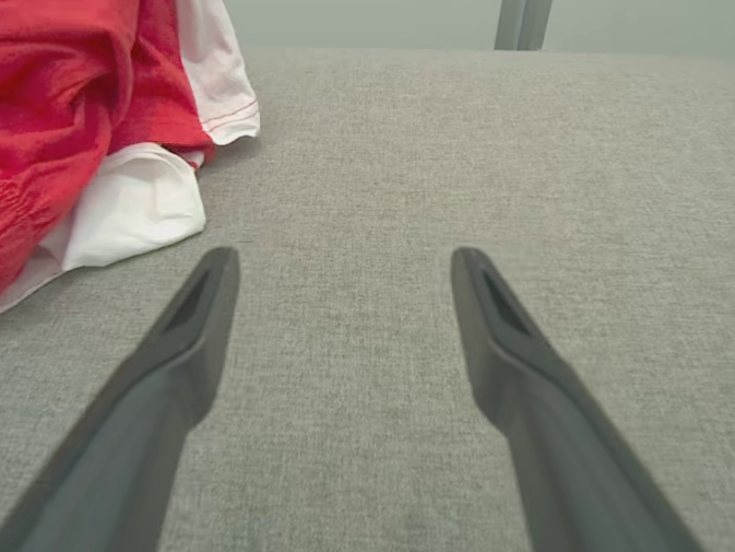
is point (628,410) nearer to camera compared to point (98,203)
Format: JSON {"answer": true}
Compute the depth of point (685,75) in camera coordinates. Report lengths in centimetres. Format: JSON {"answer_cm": 37.5}
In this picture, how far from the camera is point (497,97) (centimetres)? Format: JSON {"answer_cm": 33.6}
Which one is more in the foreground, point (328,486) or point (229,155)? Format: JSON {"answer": "point (328,486)"}
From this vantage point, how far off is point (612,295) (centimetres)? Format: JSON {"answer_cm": 21.7}
